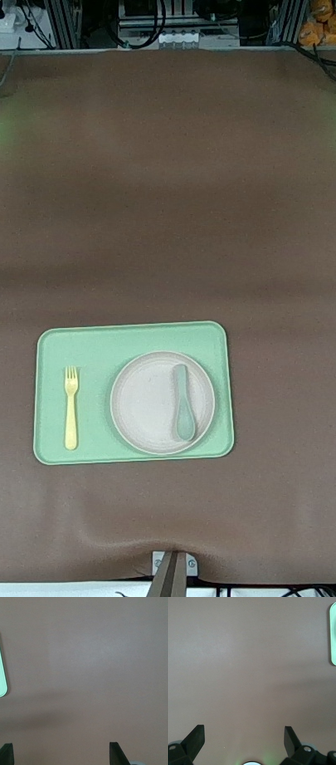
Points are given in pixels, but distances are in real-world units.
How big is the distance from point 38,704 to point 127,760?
0.54m

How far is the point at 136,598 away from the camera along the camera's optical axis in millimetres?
609

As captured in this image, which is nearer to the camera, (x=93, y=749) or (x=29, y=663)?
(x=29, y=663)

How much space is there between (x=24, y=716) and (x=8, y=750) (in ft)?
1.69

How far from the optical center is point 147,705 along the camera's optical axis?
640mm

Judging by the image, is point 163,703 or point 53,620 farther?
point 163,703

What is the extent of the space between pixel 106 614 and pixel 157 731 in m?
0.49

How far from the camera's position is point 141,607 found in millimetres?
613

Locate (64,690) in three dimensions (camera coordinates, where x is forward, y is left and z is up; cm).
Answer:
(61.5, 7.3, -3.6)

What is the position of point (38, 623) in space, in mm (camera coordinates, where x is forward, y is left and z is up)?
(591, 168, 211)

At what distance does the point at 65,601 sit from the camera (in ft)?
1.95

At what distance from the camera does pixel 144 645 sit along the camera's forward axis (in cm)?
62.4

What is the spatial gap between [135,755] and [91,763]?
0.581 feet

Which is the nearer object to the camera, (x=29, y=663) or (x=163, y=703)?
(x=29, y=663)

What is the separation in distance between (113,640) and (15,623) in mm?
367

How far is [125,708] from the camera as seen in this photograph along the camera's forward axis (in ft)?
2.08

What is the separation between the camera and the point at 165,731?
25.68 inches

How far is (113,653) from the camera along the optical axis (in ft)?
2.03

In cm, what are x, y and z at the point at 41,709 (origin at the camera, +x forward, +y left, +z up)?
(61.4, 16.5, -10.8)

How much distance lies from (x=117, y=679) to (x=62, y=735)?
30.2cm

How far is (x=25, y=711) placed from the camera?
61.0 centimetres
